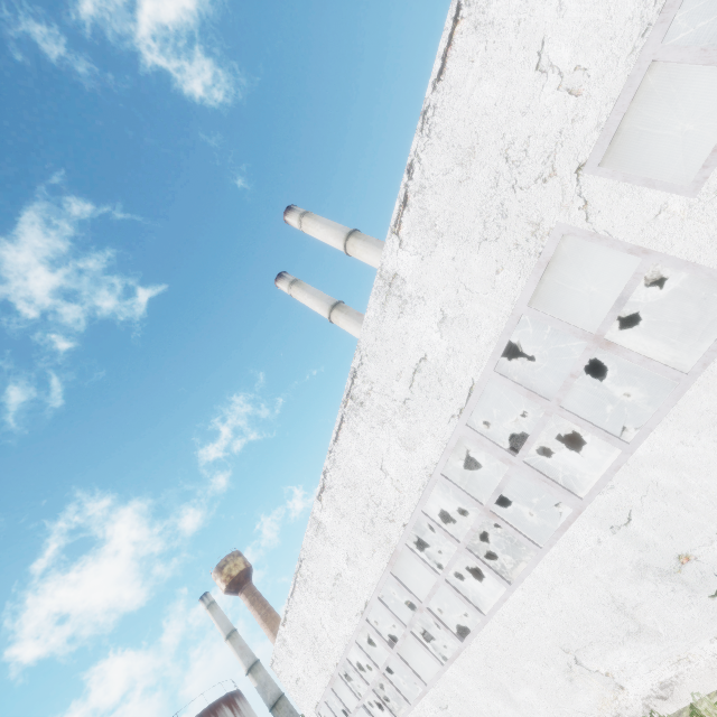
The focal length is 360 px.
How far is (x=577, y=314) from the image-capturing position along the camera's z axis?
21188 millimetres

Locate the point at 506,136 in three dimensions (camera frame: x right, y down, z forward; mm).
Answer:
(2227, -3337, 5379)

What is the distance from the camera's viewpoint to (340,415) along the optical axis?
30.5 feet

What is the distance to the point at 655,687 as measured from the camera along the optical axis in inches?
238

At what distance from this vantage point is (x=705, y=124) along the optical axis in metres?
16.2

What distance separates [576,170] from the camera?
496 centimetres

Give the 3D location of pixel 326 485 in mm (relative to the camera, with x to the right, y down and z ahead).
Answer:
(-930, 3705, 10445)

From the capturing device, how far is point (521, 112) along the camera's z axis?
5.19 metres

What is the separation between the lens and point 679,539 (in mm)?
5293

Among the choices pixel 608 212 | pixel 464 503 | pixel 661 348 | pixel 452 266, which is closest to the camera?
pixel 608 212

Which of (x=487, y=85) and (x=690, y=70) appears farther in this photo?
(x=690, y=70)

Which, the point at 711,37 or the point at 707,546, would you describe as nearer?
the point at 707,546

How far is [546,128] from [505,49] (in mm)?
1282

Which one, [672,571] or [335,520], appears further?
[335,520]

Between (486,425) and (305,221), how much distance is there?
2447cm

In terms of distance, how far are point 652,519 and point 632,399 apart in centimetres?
663

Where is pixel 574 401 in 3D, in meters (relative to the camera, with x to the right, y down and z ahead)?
(7.63, 1.53, 12.69)

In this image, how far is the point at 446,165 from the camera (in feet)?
19.8

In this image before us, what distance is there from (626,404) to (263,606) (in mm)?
87887

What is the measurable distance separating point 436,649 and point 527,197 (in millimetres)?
22436

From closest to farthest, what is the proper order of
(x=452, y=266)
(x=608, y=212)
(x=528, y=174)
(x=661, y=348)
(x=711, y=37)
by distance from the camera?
1. (x=608, y=212)
2. (x=528, y=174)
3. (x=452, y=266)
4. (x=711, y=37)
5. (x=661, y=348)

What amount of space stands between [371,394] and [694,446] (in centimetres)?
556

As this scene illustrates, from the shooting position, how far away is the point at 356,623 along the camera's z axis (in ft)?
37.0
